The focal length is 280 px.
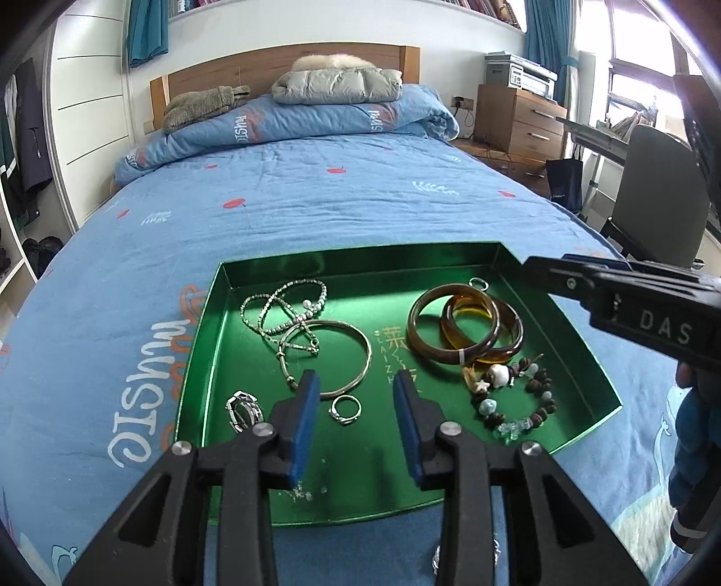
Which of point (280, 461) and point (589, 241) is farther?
point (589, 241)

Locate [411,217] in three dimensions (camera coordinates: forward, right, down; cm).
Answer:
(39.5, 8.2, -12.9)

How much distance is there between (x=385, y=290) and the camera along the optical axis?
10.10 inches

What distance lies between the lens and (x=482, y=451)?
6.6cm

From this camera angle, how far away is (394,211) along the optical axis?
411 millimetres

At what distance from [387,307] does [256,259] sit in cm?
12.8

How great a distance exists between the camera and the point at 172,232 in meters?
0.368

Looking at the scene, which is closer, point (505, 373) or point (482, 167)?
point (505, 373)

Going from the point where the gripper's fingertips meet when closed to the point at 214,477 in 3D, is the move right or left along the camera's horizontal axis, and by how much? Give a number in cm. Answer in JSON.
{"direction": "left", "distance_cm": 4.3}

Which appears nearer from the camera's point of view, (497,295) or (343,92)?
(497,295)

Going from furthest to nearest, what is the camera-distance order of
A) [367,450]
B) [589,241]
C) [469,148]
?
[469,148]
[589,241]
[367,450]

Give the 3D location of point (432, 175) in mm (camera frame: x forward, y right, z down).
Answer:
(583, 177, -301)

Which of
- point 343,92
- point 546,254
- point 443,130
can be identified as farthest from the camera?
point 443,130

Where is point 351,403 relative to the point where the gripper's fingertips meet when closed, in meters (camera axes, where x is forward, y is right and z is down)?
(0.045, -0.003, 0.031)

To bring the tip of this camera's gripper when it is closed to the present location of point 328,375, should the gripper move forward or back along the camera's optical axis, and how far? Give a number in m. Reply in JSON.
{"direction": "forward", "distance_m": 0.061}

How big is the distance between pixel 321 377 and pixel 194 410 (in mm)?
93

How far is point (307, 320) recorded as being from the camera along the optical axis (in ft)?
0.738

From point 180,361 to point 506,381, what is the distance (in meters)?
0.257

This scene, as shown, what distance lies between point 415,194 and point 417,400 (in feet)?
1.486

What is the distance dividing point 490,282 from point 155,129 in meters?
1.864

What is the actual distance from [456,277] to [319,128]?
966mm

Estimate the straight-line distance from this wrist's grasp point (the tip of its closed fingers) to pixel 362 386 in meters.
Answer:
0.059

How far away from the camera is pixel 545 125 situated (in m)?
1.124

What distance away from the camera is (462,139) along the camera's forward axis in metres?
1.415

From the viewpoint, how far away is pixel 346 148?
30.57 inches

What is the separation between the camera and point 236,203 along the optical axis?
43.8 centimetres

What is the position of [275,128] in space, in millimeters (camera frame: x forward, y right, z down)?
(889, -317, -684)
